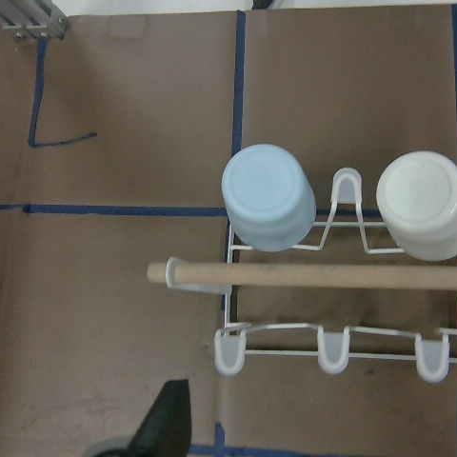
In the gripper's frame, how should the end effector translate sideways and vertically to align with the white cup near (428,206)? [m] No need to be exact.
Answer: Right by 0.08 meters, up by 0.06 meters.
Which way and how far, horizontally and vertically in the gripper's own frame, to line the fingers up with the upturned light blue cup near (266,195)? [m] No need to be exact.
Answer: Left by 0.03 meters, up by 0.06 meters.
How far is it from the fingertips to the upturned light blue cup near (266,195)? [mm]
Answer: 167 millimeters.
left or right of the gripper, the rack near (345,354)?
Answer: Right.
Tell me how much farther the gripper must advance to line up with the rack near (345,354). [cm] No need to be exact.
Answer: 12 centimeters.
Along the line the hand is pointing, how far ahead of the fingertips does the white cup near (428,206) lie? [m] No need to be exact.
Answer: 0.14 meters.
